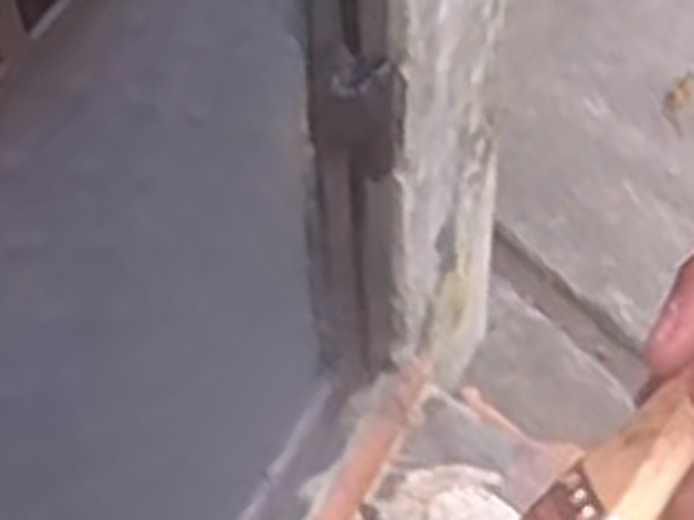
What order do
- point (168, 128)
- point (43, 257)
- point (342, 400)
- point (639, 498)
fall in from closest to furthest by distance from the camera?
point (639, 498)
point (43, 257)
point (168, 128)
point (342, 400)

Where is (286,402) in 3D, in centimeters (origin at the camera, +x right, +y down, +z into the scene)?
(-3.5, 8.4, 86.0)

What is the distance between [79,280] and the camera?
58.8 cm

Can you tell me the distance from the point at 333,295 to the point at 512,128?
23.92 inches

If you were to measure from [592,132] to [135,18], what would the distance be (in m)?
0.945

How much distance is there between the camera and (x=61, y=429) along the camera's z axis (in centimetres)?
61.2

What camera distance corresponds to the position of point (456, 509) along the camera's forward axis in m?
0.939

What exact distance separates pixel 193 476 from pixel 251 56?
9.23 inches

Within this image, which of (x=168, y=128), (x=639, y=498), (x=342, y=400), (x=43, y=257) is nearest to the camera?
(x=639, y=498)

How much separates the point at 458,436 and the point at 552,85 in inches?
23.35

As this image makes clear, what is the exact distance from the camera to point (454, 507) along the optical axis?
3.085 feet

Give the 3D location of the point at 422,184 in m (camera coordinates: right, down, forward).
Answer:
(0.048, -0.047, 0.912)

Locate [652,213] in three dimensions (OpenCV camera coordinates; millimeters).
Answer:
(289, -45, 1366)

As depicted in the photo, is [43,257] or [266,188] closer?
[43,257]

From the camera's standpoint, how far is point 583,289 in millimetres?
1306

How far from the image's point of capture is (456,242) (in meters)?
1.023

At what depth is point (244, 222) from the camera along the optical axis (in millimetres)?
720

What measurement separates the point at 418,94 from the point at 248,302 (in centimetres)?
16.5

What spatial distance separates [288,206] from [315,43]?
9.6 centimetres

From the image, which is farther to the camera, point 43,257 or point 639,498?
point 43,257

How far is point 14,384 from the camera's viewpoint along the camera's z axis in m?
0.566

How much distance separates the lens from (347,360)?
915 millimetres

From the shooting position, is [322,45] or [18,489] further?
[322,45]
